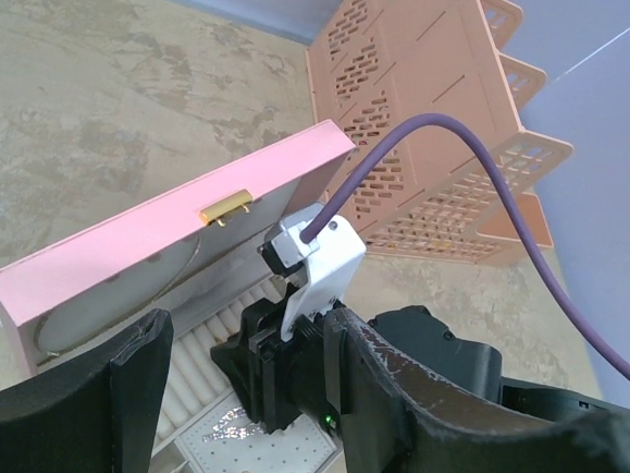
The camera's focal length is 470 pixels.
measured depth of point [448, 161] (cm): 44.6
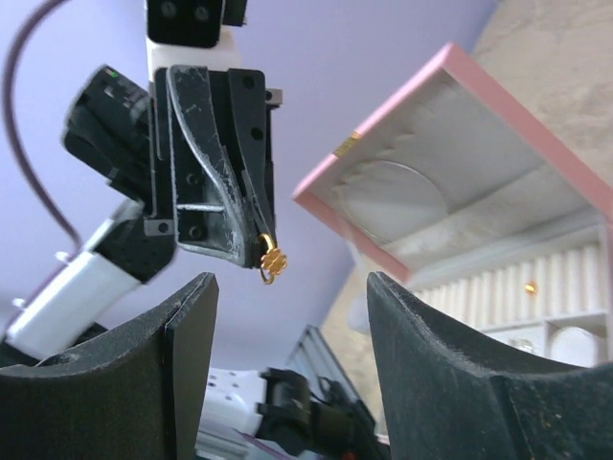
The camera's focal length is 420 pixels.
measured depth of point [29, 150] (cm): 66.4
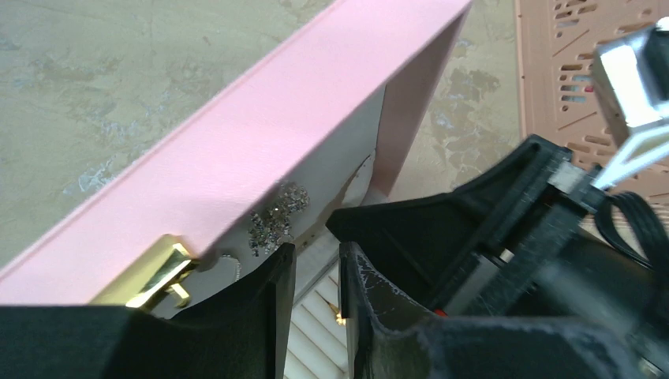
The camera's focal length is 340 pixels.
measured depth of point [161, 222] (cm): 8.3
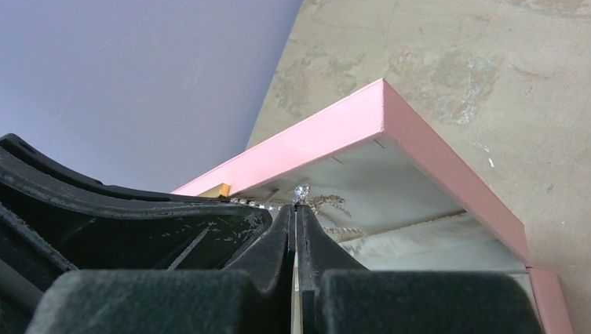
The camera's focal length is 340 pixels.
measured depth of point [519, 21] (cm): 33.7
